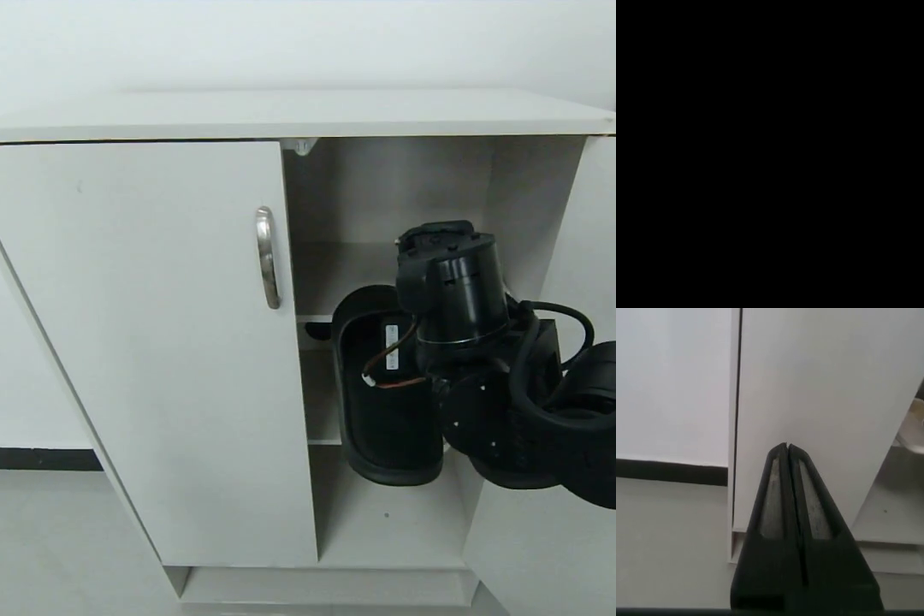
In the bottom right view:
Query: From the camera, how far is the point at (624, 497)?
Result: Maybe 0.746 m.
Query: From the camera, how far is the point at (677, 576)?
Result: Maybe 0.611 m.
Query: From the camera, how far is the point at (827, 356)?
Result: Maybe 0.332 m.
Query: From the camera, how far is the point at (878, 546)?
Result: Maybe 0.714 m.
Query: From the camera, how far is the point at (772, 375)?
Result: Maybe 0.343 m.
